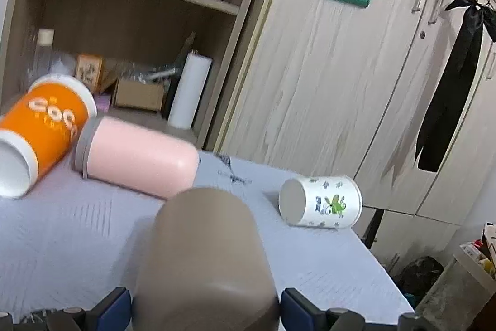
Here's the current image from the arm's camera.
Question: If this photo were turned upside down, which would then appear higher in it: the orange cup at (35,139) or the white floral paper cup at (323,202)?
Answer: The white floral paper cup

Question: If the orange cup at (35,139) drifted to the left in the image and the brown cup at (205,279) didn't move, would the two get closer horizontally?
Answer: No

Question: If the gripper drifted off the pink cup at (140,162) and ended up over the white floral paper cup at (323,202), which way did it drift, left or right?
Answer: Right

Question: If y counts upward from the bottom of the image, does max(y of the orange cup at (35,139), y of the brown cup at (205,279)) equal the y of the orange cup at (35,139)?
Answer: Yes

Question: Because of the orange cup at (35,139), which side of the frame is the safe lane, left or right?
Answer: Right

Question: First claim: the brown cup at (205,279) is nearer the camera than the white floral paper cup at (323,202). Second claim: the white floral paper cup at (323,202) is nearer the camera than the brown cup at (205,279). Which is true, the first claim or the second claim?
Answer: The first claim

